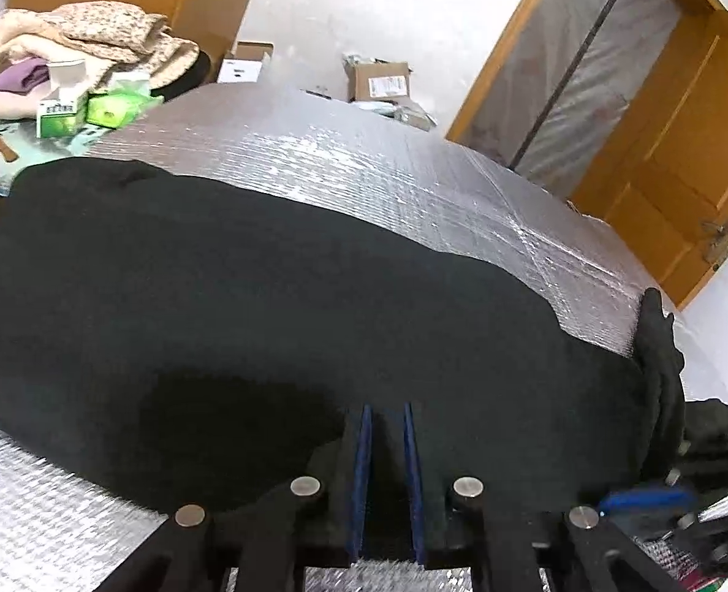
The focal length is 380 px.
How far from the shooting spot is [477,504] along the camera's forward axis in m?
0.068

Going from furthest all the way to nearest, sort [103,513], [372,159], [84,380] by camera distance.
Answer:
[372,159] → [84,380] → [103,513]

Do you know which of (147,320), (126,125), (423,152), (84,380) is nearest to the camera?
(84,380)

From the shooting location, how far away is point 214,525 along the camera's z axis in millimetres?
65

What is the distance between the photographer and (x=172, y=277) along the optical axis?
163 mm

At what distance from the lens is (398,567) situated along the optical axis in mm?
115

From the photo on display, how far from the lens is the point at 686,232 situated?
3.096 ft

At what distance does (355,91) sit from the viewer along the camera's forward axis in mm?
1205

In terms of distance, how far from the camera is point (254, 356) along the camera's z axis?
6.00 inches

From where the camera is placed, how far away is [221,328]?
0.155m

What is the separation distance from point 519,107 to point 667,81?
808 millimetres

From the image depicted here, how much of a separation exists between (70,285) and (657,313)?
1.942 ft

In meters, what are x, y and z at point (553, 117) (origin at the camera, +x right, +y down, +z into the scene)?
(0.922, -0.902, 1.550)

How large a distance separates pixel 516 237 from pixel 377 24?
120.7cm

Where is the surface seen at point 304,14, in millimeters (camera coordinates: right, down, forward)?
(-246, -1068, 1122)

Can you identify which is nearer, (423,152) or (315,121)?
(315,121)

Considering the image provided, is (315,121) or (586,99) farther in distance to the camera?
(586,99)

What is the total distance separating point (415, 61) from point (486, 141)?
2.016 ft

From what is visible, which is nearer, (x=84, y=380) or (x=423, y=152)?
(x=84, y=380)

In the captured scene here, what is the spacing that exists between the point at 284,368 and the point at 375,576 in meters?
0.092

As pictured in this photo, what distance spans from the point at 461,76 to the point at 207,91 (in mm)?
1138

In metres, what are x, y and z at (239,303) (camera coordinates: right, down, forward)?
(-0.058, 0.003, 0.169)

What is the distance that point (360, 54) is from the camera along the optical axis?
4.021 ft
